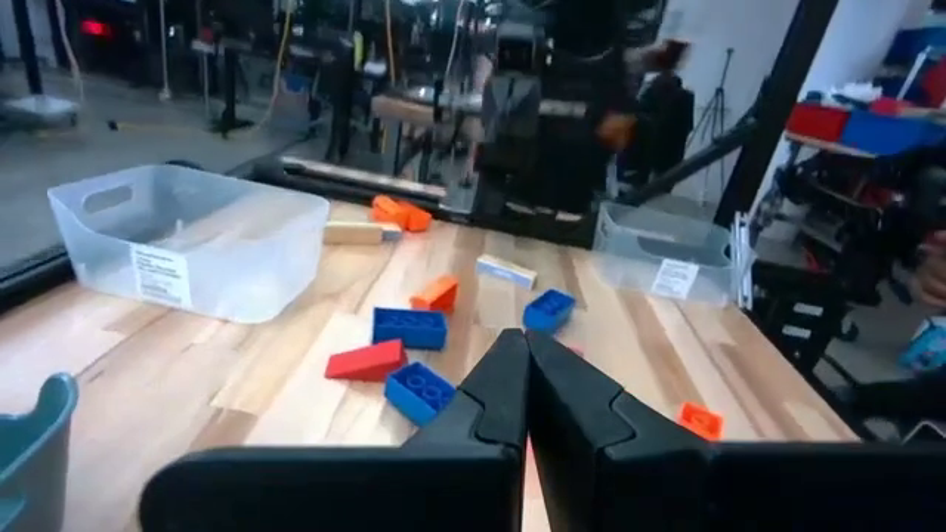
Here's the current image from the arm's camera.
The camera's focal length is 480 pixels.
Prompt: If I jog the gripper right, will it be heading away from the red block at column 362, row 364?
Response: yes

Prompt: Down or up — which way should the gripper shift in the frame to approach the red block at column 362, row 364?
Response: down

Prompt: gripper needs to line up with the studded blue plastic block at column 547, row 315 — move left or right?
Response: right

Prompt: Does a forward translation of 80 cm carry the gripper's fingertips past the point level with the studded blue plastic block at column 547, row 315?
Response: yes

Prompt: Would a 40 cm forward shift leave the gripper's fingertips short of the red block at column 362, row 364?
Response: no

